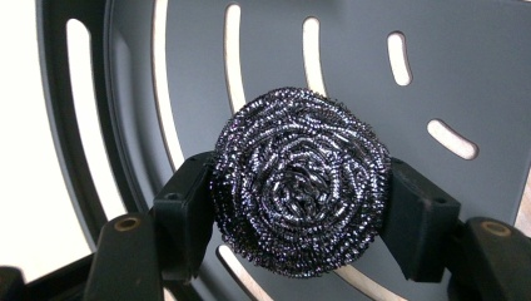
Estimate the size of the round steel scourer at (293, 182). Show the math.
Real span ≈ 4.8 cm
Edge pixels: (215, 149), (381, 219)
Span in the image = √((381 − 215)² + (219 − 149)²) = 180 px
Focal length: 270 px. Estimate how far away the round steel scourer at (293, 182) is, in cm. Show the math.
Distance from the camera = focal length × real span ÷ span in the image = 270 × 4.8 ÷ 180 = 7.2 cm
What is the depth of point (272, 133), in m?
0.070
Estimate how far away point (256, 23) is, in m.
0.139
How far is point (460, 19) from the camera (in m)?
0.127
